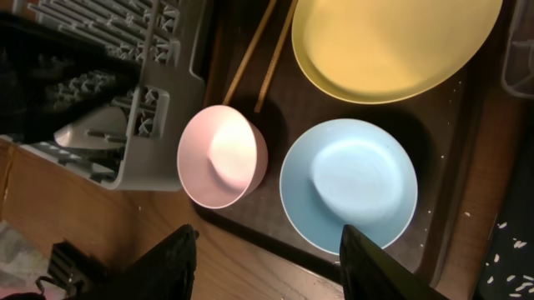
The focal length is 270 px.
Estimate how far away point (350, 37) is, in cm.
29.0
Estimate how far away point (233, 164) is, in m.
0.350
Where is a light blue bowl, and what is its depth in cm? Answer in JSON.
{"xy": [349, 179], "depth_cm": 27.6}
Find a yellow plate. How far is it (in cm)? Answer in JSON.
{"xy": [380, 48], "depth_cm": 27.3}
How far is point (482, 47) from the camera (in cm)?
23.2
